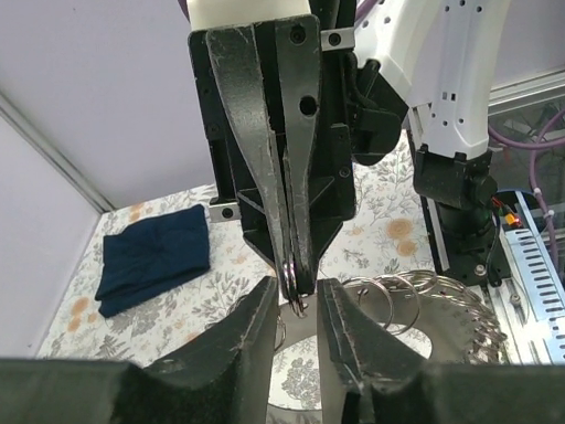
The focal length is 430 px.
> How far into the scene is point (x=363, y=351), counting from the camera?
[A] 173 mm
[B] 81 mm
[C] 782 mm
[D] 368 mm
[B] 81 mm
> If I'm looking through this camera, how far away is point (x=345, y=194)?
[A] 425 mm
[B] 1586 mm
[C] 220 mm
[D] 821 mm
[C] 220 mm
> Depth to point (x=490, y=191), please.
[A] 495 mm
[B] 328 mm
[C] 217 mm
[A] 495 mm
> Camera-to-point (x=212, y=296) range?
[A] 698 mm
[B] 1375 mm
[A] 698 mm
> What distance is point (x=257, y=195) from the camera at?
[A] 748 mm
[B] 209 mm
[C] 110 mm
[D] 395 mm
[B] 209 mm
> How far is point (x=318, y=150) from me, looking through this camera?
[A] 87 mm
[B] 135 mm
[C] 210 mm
[C] 210 mm
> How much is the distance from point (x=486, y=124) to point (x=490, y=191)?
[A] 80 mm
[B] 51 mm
[A] 80 mm
